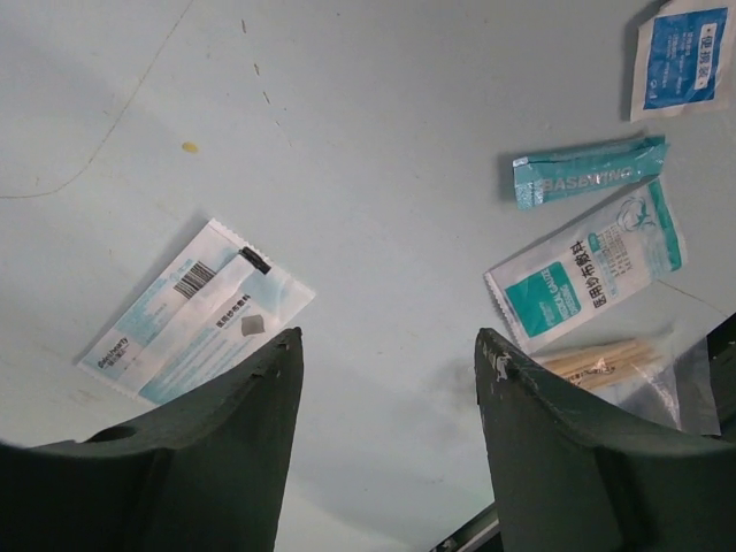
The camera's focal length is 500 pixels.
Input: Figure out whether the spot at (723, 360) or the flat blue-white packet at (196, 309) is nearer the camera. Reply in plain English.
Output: Pretty sure it's the flat blue-white packet at (196, 309).
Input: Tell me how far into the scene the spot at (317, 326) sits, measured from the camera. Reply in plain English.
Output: Approximately 9.8 in.
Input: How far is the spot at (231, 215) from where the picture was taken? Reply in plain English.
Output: 8.7 in.
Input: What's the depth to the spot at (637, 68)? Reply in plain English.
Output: About 8.3 in from the camera.
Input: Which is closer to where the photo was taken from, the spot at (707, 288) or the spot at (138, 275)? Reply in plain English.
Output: Going with the spot at (138, 275).
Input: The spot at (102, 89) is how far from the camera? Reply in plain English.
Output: About 7.6 in from the camera.
